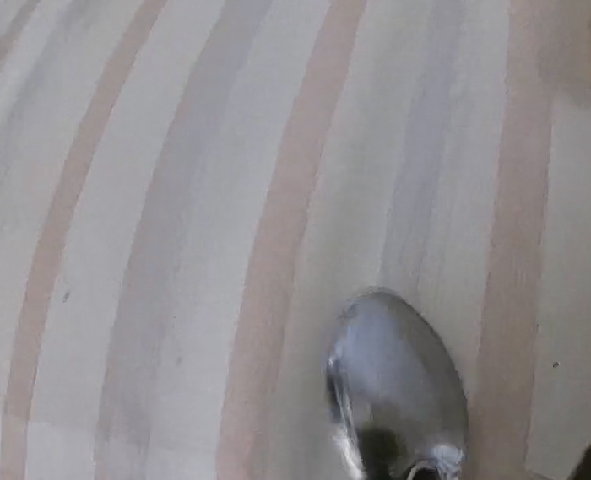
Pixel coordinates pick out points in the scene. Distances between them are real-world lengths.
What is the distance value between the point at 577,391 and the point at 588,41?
5.05 inches

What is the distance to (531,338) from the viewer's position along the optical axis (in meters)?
0.123

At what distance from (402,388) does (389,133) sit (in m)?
0.076

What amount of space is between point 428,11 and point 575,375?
13.4 centimetres

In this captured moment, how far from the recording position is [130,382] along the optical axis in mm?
137

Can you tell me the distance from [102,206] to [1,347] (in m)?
0.056

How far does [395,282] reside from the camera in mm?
135

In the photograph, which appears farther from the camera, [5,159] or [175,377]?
[5,159]

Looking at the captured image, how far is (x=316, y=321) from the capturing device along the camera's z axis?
134 mm

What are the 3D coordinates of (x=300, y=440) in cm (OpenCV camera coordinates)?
(0.1, 5.0, 12.3)

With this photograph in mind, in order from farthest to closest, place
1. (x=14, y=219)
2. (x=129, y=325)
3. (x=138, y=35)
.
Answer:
(x=138, y=35) → (x=14, y=219) → (x=129, y=325)

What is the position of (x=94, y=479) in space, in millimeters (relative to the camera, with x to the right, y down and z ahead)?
(-60, 62, 129)

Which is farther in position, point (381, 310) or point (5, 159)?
point (5, 159)

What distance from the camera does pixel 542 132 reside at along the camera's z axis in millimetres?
147

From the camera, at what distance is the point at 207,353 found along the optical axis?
13.6 cm

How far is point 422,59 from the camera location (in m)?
0.163

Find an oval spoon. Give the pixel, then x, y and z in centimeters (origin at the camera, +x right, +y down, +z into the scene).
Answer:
(398,388), at (2.5, 3.5, 11.8)

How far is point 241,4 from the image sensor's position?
0.612 ft
